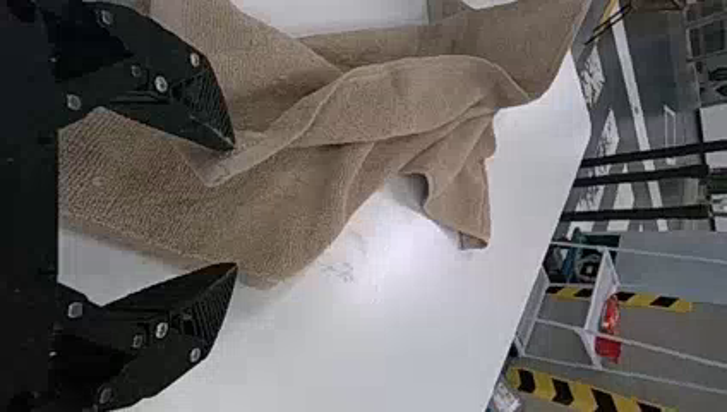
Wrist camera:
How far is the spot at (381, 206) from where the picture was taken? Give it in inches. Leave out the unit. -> 14.2
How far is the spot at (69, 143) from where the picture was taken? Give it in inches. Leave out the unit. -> 7.7
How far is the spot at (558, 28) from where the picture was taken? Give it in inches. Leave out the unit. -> 14.4
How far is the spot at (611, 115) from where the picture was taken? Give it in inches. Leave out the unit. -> 159.2
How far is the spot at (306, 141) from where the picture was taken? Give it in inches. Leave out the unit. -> 10.6
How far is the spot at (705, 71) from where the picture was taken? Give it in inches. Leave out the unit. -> 294.1
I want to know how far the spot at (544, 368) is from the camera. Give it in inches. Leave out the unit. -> 79.0
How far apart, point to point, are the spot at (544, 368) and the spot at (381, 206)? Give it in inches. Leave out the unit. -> 82.4
